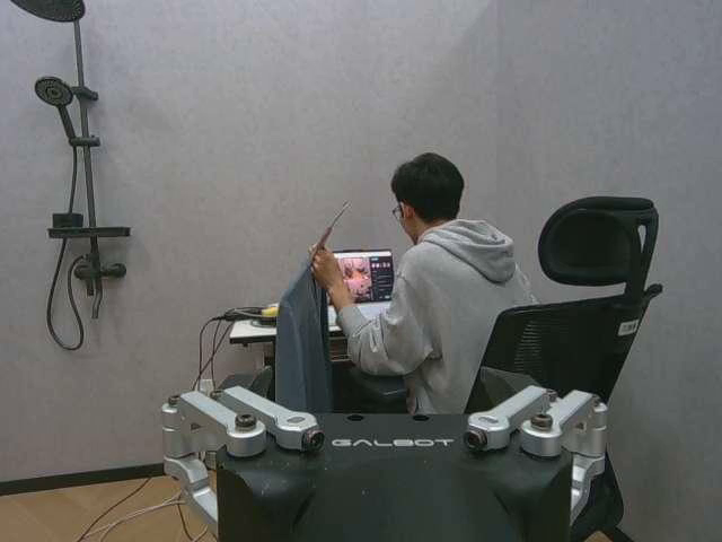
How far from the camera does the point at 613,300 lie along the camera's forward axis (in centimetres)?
81.0

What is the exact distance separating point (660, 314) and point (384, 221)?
1.155m

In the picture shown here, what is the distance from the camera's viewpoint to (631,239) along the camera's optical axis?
2.549 feet

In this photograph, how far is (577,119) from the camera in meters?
1.580

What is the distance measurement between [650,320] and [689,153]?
480 millimetres

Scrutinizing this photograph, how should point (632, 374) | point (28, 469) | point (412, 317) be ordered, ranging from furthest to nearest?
1. point (28, 469)
2. point (632, 374)
3. point (412, 317)

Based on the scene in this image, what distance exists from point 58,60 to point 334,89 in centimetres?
112.6

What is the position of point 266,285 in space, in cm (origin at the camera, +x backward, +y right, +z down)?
(-200.5, -41.3, 5.0)

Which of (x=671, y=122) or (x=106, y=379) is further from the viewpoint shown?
(x=106, y=379)

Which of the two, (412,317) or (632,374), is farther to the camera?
(632,374)

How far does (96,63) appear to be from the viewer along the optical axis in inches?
70.63

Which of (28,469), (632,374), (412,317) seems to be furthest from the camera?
(28,469)

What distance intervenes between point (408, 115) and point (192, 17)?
3.334 feet

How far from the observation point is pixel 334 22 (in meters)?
1.948

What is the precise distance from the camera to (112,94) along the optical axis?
1815 mm

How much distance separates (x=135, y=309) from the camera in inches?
75.22

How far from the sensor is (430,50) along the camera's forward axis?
203.4 cm

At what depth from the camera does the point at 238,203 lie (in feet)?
6.391

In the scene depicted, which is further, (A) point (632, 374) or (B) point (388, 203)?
(B) point (388, 203)

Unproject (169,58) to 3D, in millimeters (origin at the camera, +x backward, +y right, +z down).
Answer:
(-1841, -791, -907)

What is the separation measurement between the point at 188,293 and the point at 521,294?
1.416m

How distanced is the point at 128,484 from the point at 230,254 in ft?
3.645

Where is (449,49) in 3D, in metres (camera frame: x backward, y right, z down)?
(-2.049, 0.426, -1.048)
